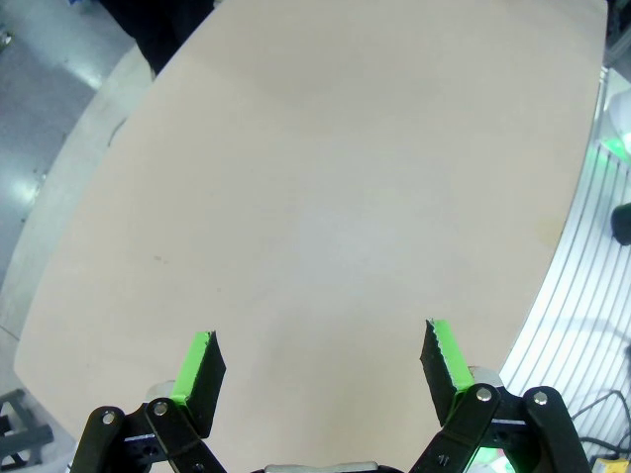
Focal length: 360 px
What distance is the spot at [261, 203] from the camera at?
Maybe 0.432 metres.
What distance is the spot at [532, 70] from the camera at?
Maybe 0.444 metres.
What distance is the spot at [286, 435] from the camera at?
Maybe 0.386 metres.
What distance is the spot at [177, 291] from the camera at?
Maybe 0.421 metres.
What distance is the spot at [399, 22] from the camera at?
Maybe 0.464 metres.
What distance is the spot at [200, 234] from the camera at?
Maybe 0.431 metres.
